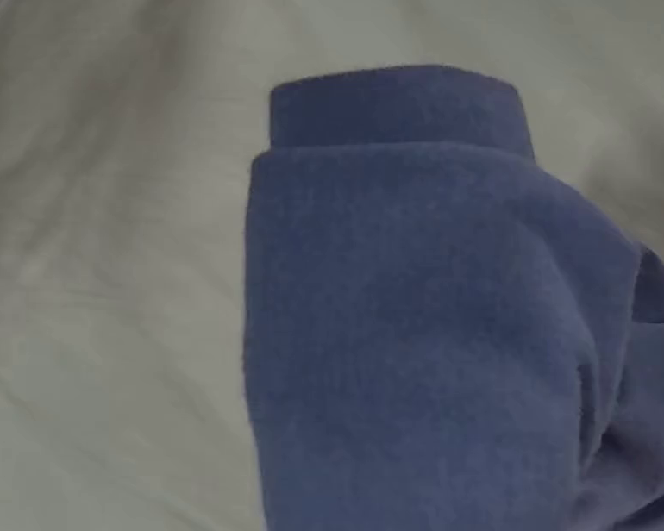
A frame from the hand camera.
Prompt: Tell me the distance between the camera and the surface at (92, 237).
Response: approx. 0.22 m

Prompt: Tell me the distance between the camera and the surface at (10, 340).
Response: approx. 0.21 m

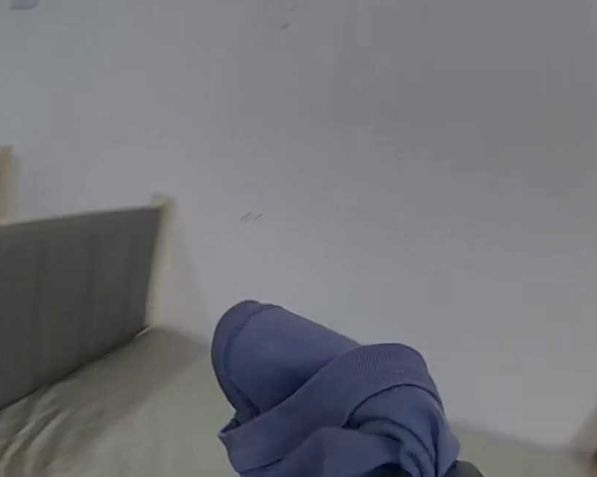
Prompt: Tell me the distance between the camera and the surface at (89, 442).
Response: approx. 0.71 m

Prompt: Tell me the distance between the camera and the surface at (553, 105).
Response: approx. 0.92 m

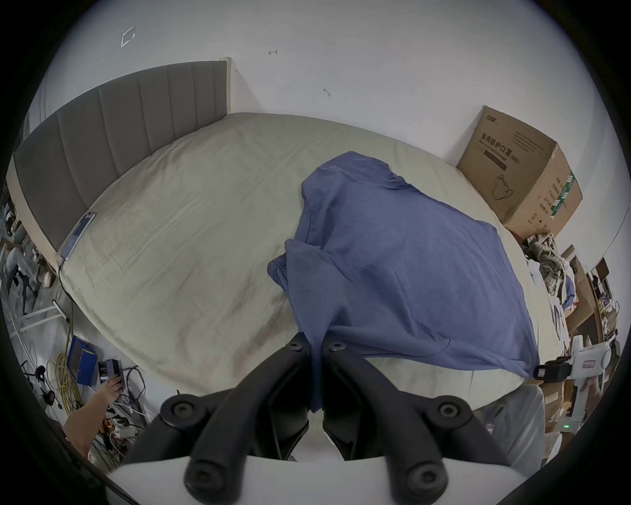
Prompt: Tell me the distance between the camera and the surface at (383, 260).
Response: approx. 0.26 m

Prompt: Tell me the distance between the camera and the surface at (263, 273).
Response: approx. 0.24 m

